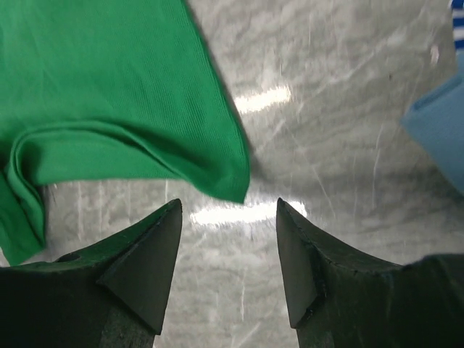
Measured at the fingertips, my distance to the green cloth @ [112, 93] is 146 millimeters.
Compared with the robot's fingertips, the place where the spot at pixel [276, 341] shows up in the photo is lower.
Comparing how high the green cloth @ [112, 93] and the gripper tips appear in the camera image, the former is higher.
